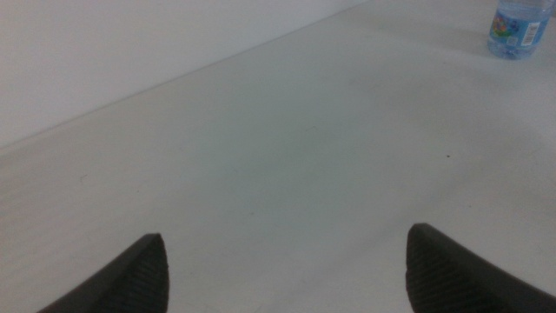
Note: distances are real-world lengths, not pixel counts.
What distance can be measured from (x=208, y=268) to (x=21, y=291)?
0.179m

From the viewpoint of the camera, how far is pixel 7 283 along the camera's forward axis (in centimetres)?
38.0

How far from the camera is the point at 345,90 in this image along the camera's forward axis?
21.59 inches

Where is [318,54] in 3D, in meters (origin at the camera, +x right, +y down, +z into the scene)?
(0.063, -0.160, 0.620)

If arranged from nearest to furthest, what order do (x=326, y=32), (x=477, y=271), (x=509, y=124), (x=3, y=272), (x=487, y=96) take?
(x=477, y=271) → (x=3, y=272) → (x=509, y=124) → (x=487, y=96) → (x=326, y=32)

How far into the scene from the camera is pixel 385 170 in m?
0.435

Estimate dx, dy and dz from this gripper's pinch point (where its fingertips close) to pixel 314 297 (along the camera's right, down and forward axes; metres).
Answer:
(0.027, 0.091, 0.220)

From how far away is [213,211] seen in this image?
418mm

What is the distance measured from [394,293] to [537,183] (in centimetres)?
19.7

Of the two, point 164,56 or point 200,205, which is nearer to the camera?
point 200,205

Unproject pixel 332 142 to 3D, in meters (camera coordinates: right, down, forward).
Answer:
(0.065, -0.017, 0.477)

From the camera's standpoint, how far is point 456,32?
62.8 centimetres

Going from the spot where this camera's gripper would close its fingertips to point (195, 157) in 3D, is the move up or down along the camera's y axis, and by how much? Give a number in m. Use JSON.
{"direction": "up", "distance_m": 0.029}

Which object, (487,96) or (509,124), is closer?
(509,124)

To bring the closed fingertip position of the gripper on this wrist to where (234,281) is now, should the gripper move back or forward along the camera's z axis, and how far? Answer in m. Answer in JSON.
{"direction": "forward", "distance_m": 0.238}

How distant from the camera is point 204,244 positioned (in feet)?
1.278

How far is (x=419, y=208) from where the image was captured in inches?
15.52

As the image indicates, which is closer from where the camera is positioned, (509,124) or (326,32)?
(509,124)

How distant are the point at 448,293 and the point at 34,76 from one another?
1.788ft

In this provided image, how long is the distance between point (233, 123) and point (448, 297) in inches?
17.48

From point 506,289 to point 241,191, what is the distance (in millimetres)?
366

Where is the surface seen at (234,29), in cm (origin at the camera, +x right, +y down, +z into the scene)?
(-6.7, -19.5, 60.5)

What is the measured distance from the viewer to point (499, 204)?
38.8cm

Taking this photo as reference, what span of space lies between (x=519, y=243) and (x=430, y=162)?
0.120 meters

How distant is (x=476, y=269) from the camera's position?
0.089 metres

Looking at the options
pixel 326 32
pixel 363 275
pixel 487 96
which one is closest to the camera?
pixel 363 275

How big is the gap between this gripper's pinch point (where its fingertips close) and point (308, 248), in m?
0.263
